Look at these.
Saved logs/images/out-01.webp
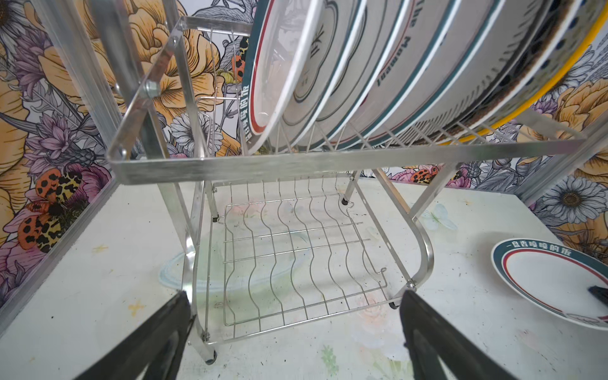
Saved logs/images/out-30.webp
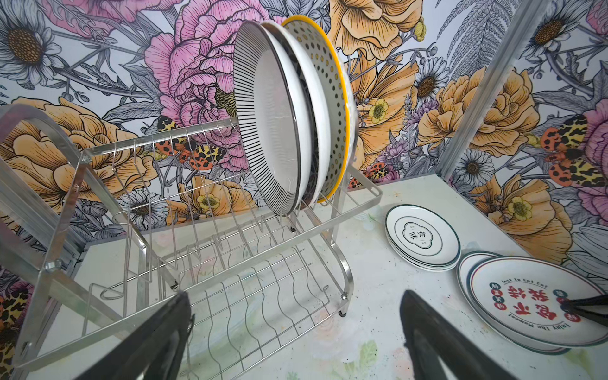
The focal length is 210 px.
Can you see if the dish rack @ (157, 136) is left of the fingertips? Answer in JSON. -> {"result": true}
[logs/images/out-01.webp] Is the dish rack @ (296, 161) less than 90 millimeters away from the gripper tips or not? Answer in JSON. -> {"result": true}
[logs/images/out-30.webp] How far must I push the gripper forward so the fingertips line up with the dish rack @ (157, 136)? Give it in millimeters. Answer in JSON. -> {"result_mm": 255}
